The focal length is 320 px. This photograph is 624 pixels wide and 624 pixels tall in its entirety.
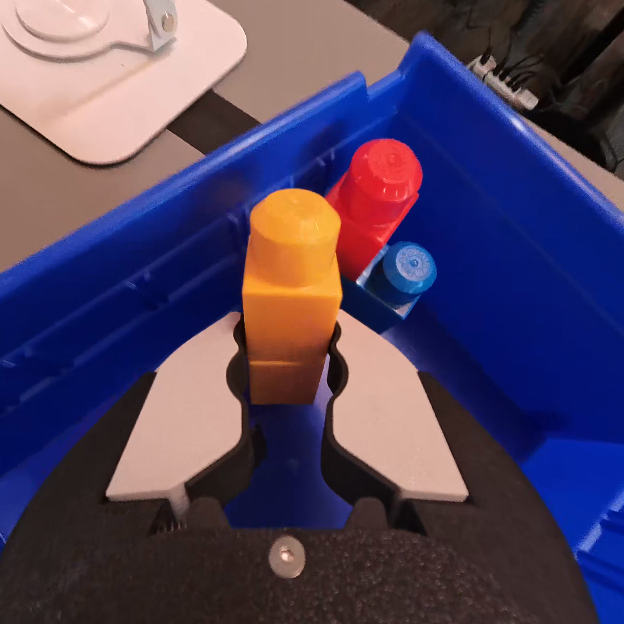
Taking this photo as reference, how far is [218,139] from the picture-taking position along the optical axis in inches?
9.06

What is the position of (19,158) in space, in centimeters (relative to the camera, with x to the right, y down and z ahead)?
(-19.3, -10.0, 20.0)

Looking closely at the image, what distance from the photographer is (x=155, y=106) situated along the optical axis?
22.5cm

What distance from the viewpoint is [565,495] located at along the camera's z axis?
15.7 cm

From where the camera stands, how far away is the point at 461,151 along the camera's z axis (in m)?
0.146

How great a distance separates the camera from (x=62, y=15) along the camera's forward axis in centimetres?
22.5

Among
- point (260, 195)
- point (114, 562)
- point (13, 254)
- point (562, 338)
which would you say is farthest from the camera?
point (13, 254)

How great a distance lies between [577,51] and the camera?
58.71 inches

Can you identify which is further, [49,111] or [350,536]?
[49,111]

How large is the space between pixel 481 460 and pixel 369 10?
5.918 feet

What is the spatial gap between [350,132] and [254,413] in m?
0.146

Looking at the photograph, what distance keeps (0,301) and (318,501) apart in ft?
0.535

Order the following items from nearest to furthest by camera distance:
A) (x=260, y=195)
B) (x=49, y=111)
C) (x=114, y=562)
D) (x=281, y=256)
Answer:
1. (x=114, y=562)
2. (x=281, y=256)
3. (x=260, y=195)
4. (x=49, y=111)

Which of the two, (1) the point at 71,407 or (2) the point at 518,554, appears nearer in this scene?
(2) the point at 518,554

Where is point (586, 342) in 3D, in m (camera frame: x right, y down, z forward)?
(0.121, 0.015, 0.150)

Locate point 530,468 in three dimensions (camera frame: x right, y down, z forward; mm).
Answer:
(124, 91, 186)

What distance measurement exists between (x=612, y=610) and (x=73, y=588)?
0.167m

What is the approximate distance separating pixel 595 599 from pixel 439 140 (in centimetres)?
18.8

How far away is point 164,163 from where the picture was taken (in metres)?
0.217

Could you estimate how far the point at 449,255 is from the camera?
17.8cm

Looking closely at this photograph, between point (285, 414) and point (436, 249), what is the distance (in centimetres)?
12.5

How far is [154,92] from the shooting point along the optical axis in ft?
0.747

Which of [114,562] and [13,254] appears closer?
[114,562]
